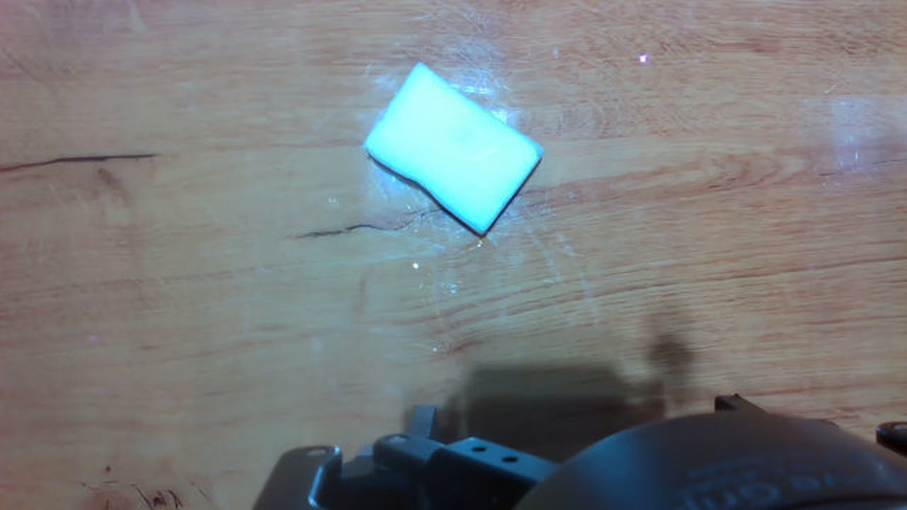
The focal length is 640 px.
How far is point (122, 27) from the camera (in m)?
0.424
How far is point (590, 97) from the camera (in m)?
0.425
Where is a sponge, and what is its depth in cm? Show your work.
Position in the image: (440, 140)
Edges: (391, 104), (513, 193)
Apparent size = sqrt((513 - 391)**2 + (193 - 104)**2) = 151 px
Real size ~ 9.4 cm
Depth = focal length * real size / apparent size = 640 * 9.4 / 151 = 39.8 cm
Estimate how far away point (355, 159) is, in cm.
42.6
